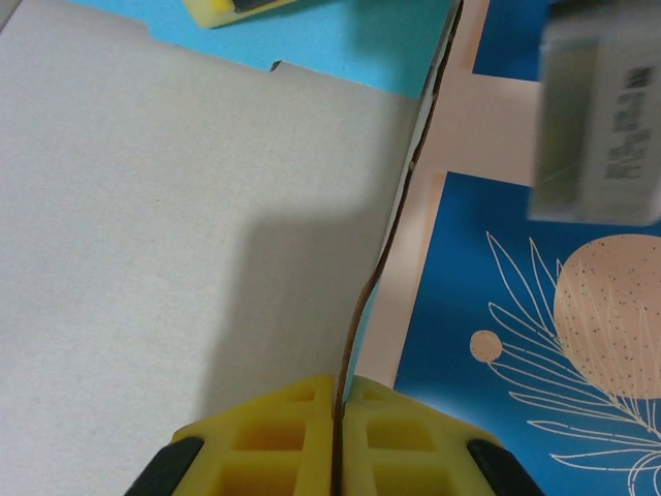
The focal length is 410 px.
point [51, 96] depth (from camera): 14 centimeters
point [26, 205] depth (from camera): 14 centimeters
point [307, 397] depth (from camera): 8 centimeters
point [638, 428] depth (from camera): 42 centimeters
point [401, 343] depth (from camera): 48 centimeters
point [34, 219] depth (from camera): 15 centimeters
